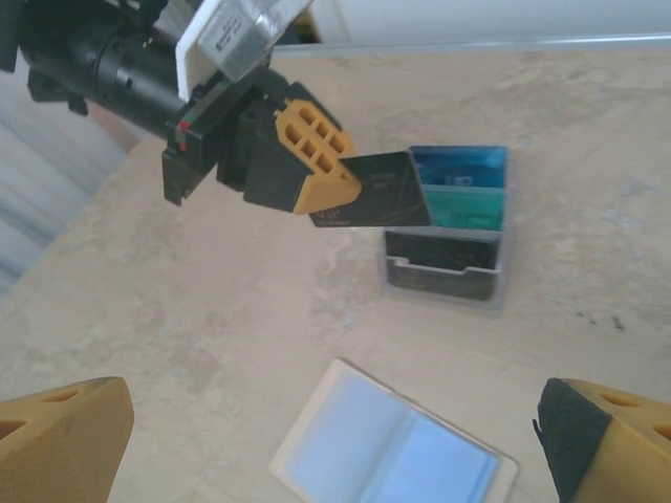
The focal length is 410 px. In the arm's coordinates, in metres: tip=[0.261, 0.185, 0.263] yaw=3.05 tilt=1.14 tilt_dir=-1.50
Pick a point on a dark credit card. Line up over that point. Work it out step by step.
Dark credit card: pixel (392, 201)
Spot straight below the gripper: below the picture
Error right in the picture ≈ 0.003 m
Error up in the picture ≈ 0.140 m
Picture right, in the arm's axes = (cos(yaw), sin(yaw)) = (cos(3.05), sin(3.05)) = (-0.996, 0.091)
Picture up, in the arm's axes = (-sin(yaw), cos(yaw)) = (-0.091, -0.996)
Move = error right × picture right + error up × picture up = 0.003 × (-0.996, 0.091) + 0.140 × (-0.091, -0.996) = (-0.016, -0.139) m
Goal = tip + move = (0.261, 0.185) + (-0.016, -0.139) = (0.245, 0.046) m
Length of the move = √((-0.016)² + (-0.139)²) = 0.140 m
Lined up to begin with (within 0.02 m)? 0.140 ≥ 0.02, so no
